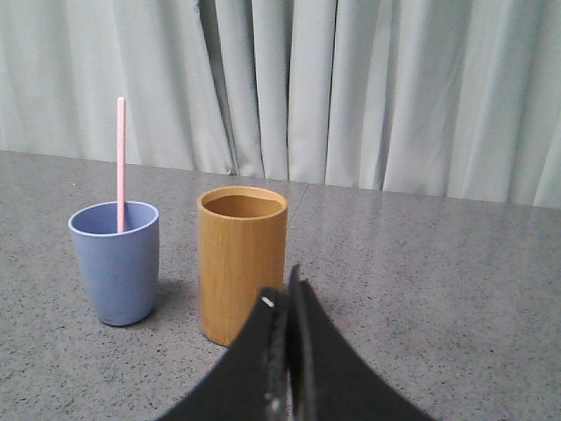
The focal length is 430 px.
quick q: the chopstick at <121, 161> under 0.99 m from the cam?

Yep.

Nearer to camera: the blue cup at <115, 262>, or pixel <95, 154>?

The blue cup at <115, 262>.

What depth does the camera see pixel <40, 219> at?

0.632 m.

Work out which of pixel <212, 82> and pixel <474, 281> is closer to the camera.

Pixel <474, 281>.

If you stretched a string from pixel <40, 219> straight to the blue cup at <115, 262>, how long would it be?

0.321 m.

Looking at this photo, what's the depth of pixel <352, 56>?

0.721 m.

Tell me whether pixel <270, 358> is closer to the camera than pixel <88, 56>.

Yep.

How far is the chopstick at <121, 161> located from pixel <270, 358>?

0.396 m.

